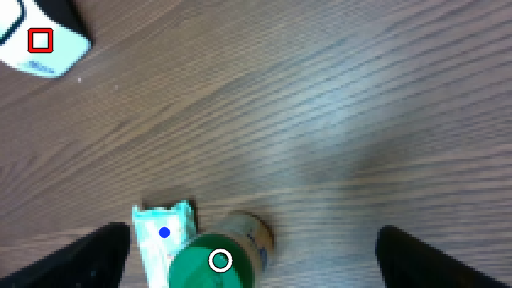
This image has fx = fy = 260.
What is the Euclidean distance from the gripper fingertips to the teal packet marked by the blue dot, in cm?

21

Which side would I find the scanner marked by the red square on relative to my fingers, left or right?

left

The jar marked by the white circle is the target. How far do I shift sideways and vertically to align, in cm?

left: 2; down: 9

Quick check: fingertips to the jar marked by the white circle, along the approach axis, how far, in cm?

6

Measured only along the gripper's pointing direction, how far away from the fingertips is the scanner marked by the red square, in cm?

24

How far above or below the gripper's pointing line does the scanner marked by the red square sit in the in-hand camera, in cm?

up: 6

